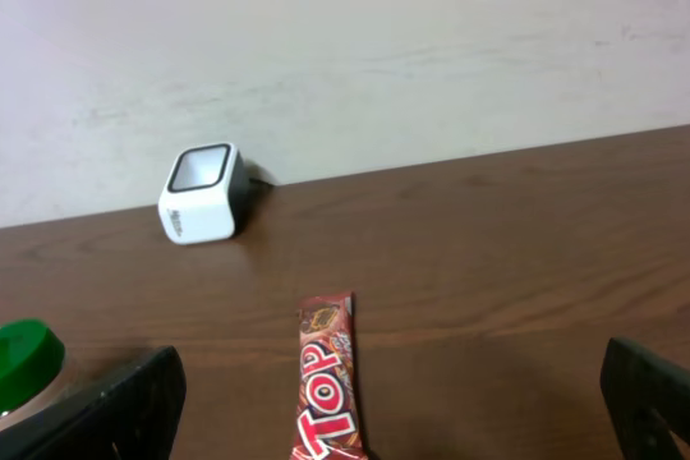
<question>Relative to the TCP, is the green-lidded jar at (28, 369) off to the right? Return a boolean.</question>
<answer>false</answer>
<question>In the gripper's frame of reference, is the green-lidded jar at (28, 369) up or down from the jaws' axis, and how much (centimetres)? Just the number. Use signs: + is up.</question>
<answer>-10.7</answer>
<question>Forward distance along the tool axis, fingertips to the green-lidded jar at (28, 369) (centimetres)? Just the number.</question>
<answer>11.4</answer>
